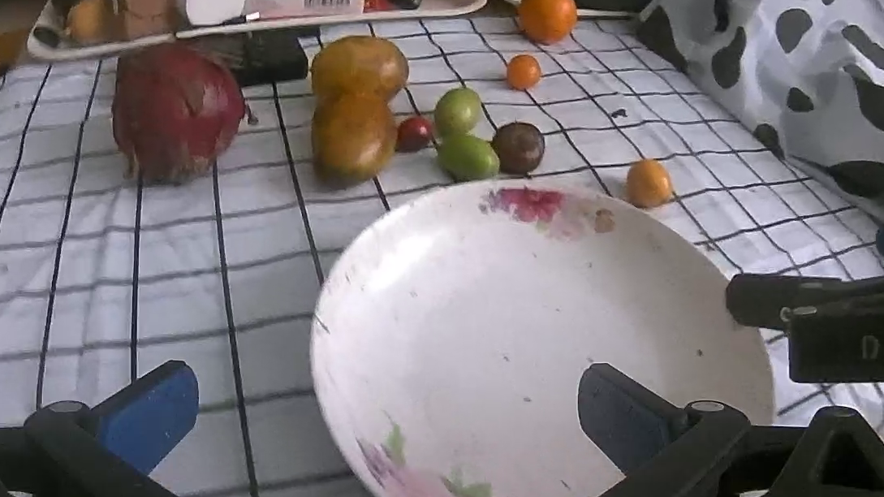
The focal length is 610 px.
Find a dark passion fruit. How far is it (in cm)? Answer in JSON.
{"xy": [518, 149], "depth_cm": 36.0}
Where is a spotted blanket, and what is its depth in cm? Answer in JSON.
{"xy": [881, 31], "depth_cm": 43.5}
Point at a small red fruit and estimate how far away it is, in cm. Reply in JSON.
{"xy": [415, 132], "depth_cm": 36.9}
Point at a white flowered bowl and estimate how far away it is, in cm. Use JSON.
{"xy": [524, 339], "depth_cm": 26.7}
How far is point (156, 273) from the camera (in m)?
0.29
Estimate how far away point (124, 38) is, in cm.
43.7
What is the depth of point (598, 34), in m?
0.53
